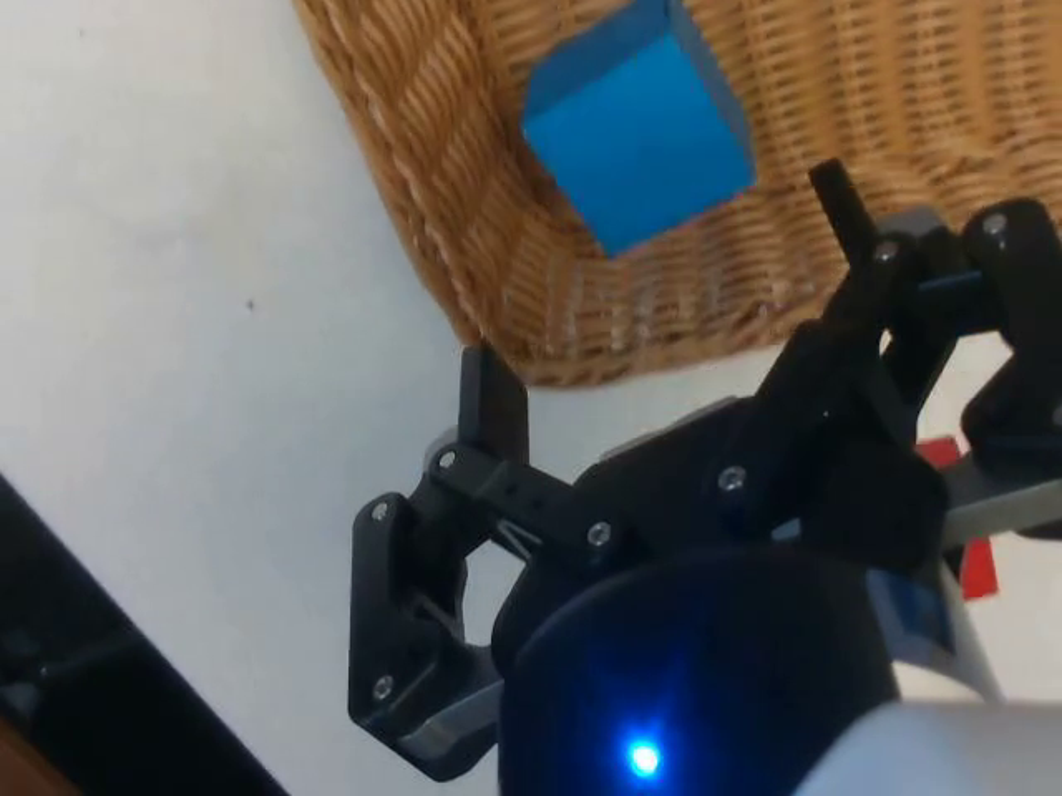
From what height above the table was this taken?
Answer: 34 centimetres.
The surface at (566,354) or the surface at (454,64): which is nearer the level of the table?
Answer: The surface at (454,64).
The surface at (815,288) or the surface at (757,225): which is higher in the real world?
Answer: The surface at (815,288).
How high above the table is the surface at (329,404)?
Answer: 0 centimetres.
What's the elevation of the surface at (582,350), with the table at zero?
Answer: 5 centimetres.
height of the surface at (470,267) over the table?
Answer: 5 centimetres.
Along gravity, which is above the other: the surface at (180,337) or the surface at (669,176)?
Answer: The surface at (669,176).
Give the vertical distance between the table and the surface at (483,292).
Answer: 5 centimetres.
